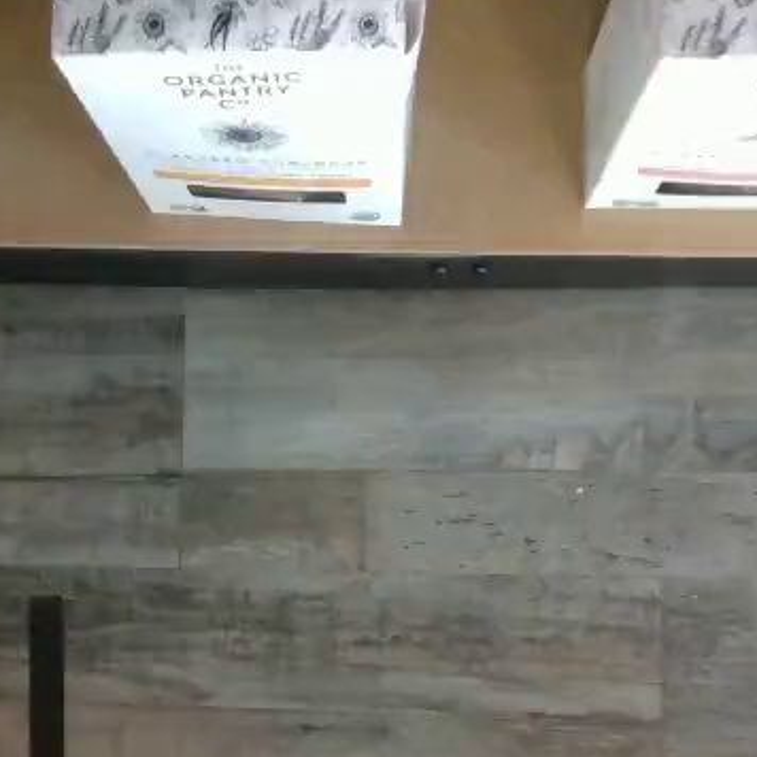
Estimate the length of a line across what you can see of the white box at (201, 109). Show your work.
Real span ≈ 12.1 cm
Endpoints: (86, 109), (413, 109)
Apparent span = 413 - 86 = 327 px
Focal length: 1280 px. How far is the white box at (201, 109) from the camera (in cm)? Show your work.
Depth = focal length * real span / apparent span = 1280 * 12.1 / 327 = 47.4 cm
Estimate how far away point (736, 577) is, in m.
0.646
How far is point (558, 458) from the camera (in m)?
0.659
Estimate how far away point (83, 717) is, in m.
0.676
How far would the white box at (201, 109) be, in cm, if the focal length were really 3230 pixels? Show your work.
Depth = focal length * real span / apparent span = 3230 * 12.1 / 327 = 119.5 cm
